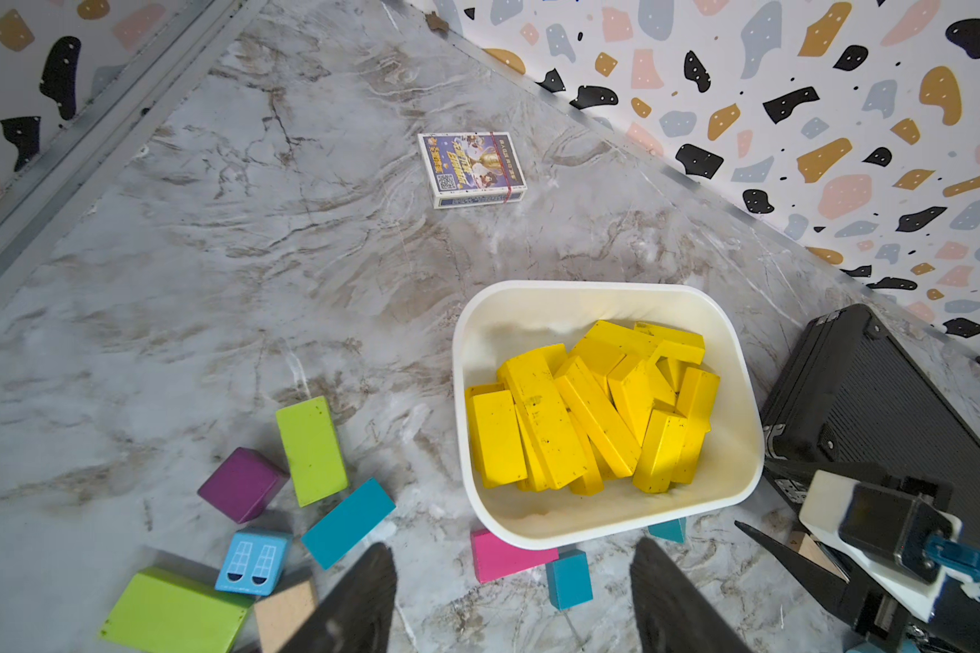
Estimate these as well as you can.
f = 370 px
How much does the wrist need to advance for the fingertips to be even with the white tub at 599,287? 20.9cm
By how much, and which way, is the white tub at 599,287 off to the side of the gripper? Right: 6.4cm
